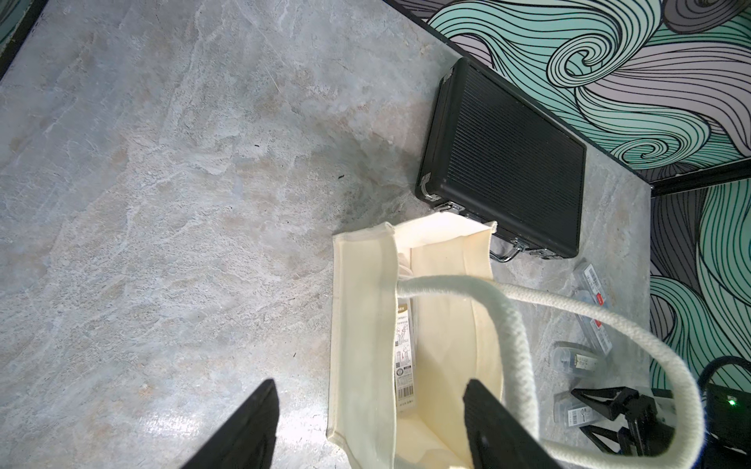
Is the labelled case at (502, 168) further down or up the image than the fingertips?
up
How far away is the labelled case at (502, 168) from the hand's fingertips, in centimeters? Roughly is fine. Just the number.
40
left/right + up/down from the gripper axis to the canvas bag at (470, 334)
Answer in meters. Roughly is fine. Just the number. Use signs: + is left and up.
(-0.11, -0.13)
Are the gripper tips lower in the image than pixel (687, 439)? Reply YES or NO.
NO
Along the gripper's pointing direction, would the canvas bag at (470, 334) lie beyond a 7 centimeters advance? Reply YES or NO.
YES
